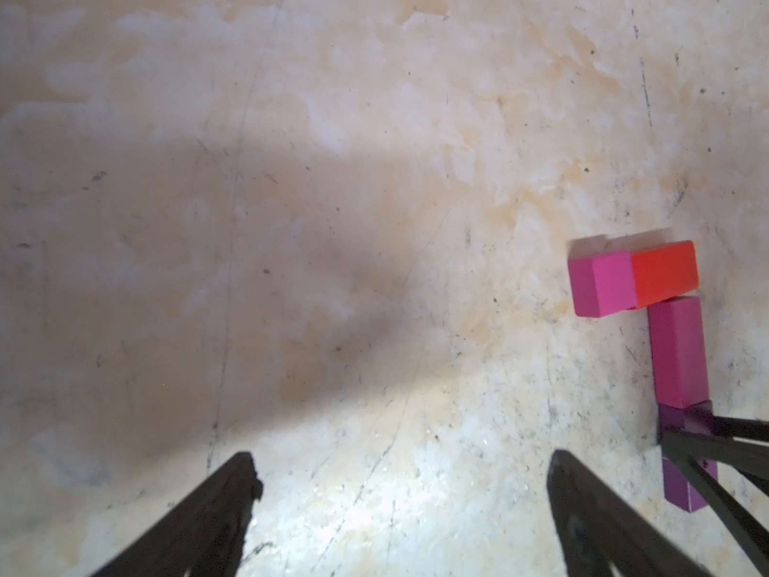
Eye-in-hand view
In this wrist-cam shot, is the magenta square block at (604,293) right of the fingers?
A. Yes B. No
A
Looking at this wrist-camera photo, should the end effector go up or down to be pointed right at the red-orange block at (665,269)?
A. down B. up
B
How far to the left or right of where the gripper is pointing is the long magenta block at (675,317)?
A. 6.5 inches to the right B. 6.5 inches to the left
A
